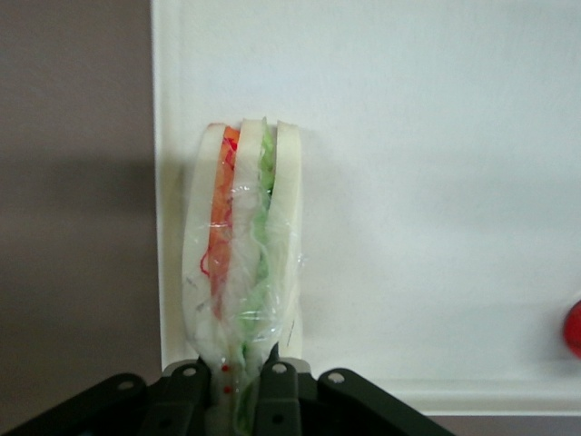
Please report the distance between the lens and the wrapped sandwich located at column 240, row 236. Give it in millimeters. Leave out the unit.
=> 134
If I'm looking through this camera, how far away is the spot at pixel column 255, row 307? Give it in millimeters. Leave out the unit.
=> 124
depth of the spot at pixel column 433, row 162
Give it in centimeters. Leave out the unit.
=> 20
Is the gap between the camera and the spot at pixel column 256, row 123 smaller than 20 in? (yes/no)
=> yes
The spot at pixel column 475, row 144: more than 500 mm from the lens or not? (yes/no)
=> no
